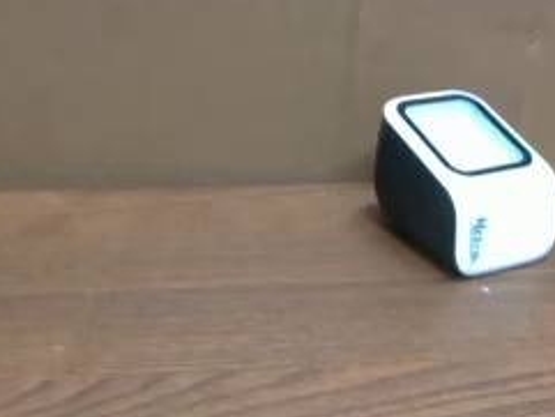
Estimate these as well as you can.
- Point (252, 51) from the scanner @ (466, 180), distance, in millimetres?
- 206 mm
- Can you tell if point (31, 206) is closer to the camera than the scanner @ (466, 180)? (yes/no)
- no
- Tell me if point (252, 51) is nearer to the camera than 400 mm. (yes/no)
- no
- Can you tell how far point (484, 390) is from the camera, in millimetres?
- 399 mm
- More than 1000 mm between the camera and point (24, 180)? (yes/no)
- no
